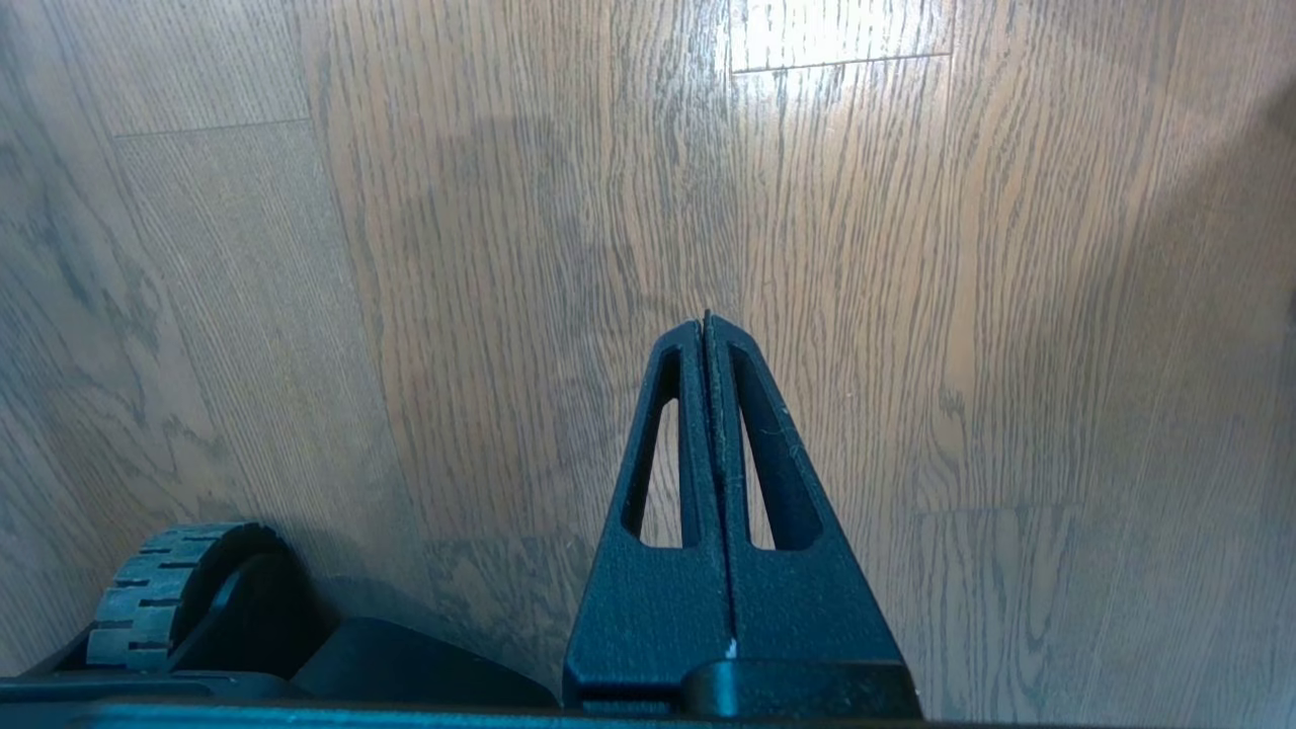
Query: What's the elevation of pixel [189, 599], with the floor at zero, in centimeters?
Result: 9.7 cm
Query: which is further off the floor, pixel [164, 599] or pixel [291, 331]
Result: Pixel [164, 599]
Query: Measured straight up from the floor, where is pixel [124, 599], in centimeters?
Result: 10.4 cm
